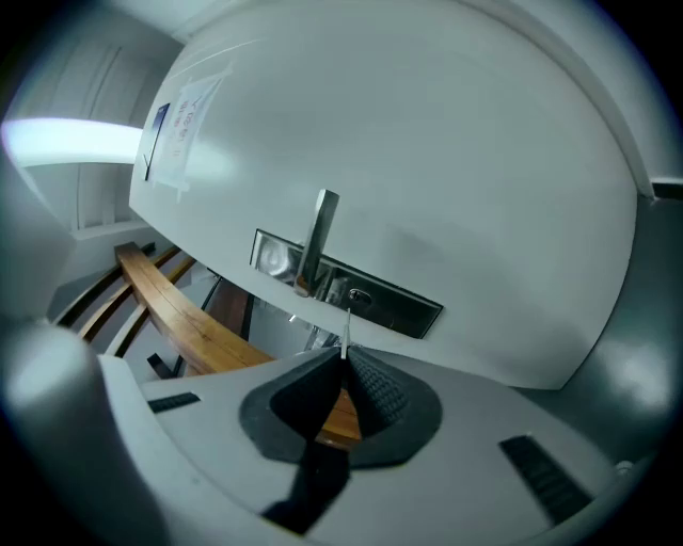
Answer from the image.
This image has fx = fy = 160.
Input: Depth estimate for the surface at (378, 295), please. (Unit: meters) Leave out the unit.
Output: 0.248
Input: Compare the depth of the surface at (290, 165) and the surface at (398, 333). Which is farther?
Output: surface at (398, 333)
Input: Depth of the surface at (474, 171) from the viewer (meters)? Leave out the unit.
Output: 0.173
Input: is the surface at (397, 323) further away than 0.49 metres from cam
Answer yes or no.
Output: no
